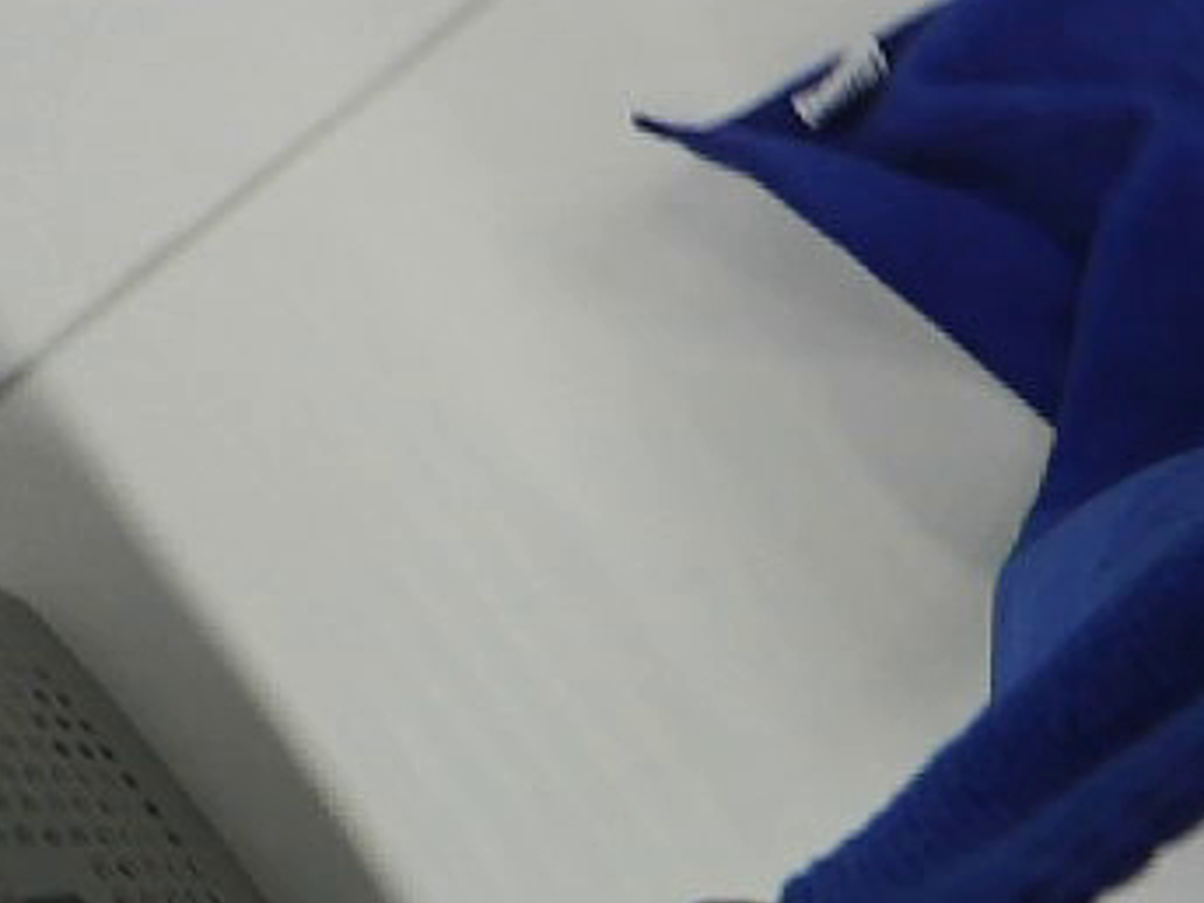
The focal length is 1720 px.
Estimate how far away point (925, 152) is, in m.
0.462
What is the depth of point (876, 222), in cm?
46.1
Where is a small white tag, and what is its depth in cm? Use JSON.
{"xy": [859, 71], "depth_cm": 47.5}
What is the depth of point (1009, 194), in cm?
45.7
